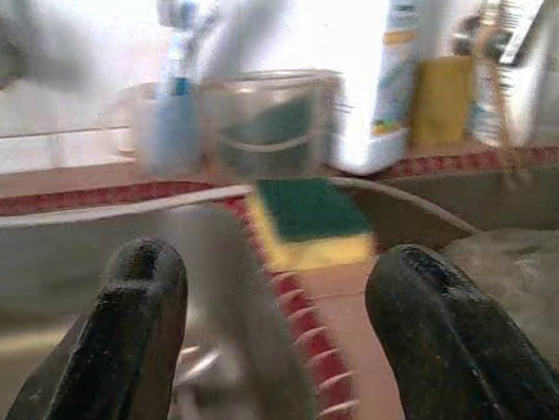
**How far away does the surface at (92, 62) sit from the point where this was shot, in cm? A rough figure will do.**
About 47 cm from the camera.

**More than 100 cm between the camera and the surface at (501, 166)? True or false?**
False

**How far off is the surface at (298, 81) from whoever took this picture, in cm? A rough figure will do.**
That's 43 cm.

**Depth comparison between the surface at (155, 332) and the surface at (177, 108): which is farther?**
The surface at (177, 108).

